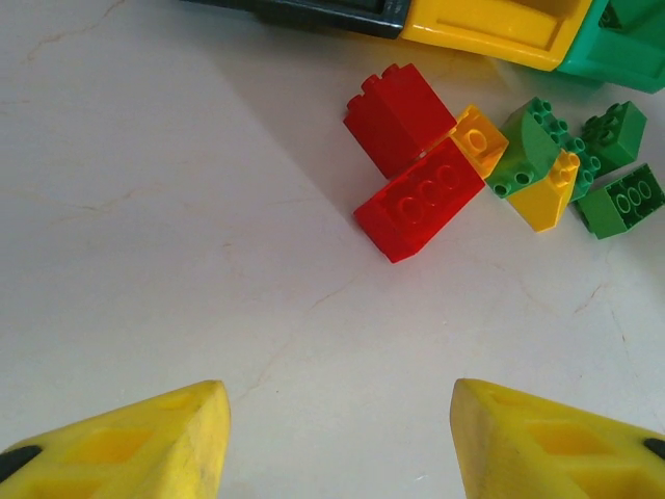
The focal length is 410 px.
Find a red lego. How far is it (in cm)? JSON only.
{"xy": [400, 119], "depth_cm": 18.8}
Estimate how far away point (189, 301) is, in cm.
15.8
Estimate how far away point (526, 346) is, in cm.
22.2
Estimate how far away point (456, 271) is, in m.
0.216
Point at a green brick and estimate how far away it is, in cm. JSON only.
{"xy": [617, 207], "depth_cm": 25.8}
